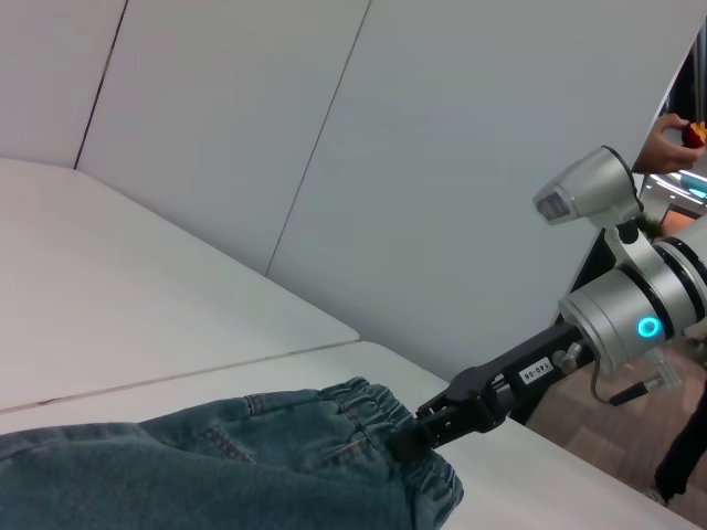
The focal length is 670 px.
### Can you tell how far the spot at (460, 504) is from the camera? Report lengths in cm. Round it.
It's about 53 centimeters away.

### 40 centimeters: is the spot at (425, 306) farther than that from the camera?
yep

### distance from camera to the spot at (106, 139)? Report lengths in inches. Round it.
Depth: 41 inches.

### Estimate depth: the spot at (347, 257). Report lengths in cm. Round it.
Roughly 89 centimeters from the viewpoint.

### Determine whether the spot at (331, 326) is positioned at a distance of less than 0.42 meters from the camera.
nope

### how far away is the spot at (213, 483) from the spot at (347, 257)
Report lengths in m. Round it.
They're about 0.53 meters apart.

